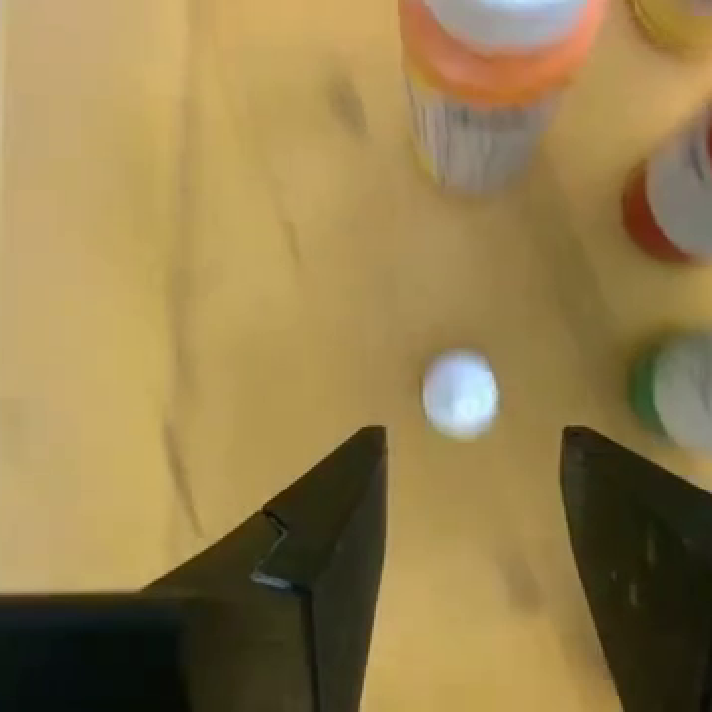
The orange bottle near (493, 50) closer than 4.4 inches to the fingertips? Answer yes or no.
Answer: yes
